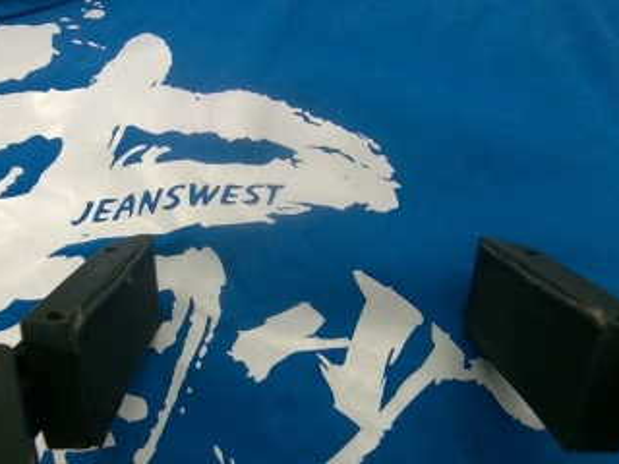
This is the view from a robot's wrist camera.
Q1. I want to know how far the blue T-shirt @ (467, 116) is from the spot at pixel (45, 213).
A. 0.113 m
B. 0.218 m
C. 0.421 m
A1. A. 0.113 m

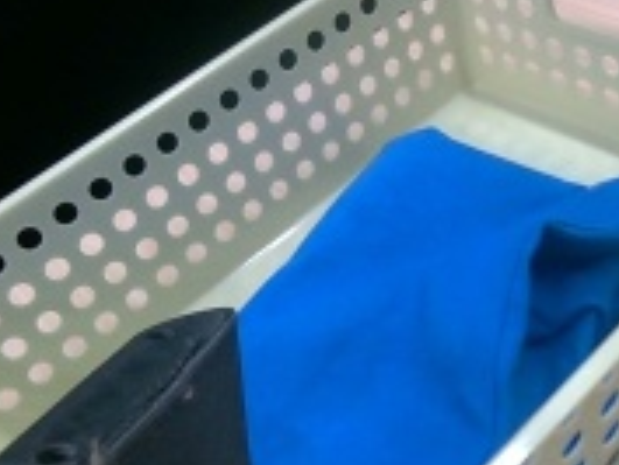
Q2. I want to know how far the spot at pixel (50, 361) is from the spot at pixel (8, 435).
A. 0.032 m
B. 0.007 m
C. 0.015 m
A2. A. 0.032 m

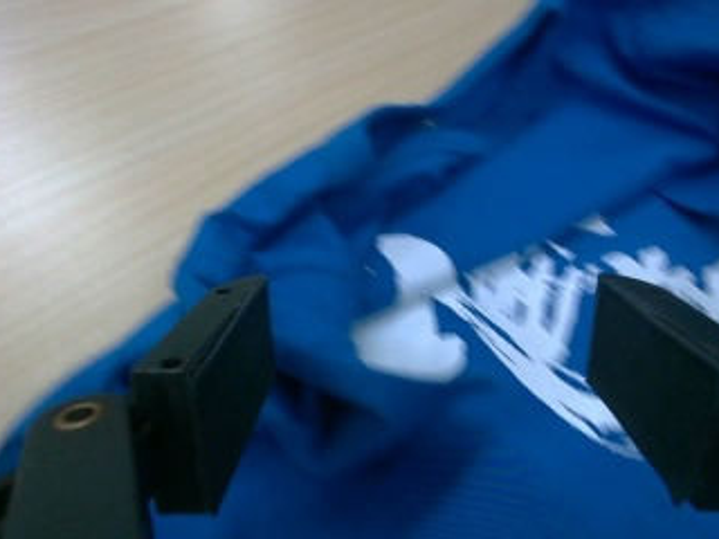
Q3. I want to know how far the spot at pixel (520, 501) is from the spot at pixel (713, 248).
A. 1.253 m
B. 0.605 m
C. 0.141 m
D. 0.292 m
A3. C. 0.141 m

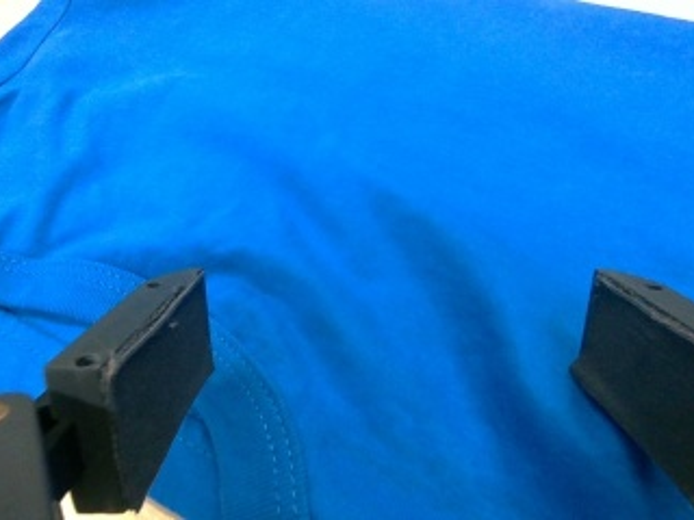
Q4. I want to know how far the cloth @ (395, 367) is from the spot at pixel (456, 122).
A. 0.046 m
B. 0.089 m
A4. B. 0.089 m

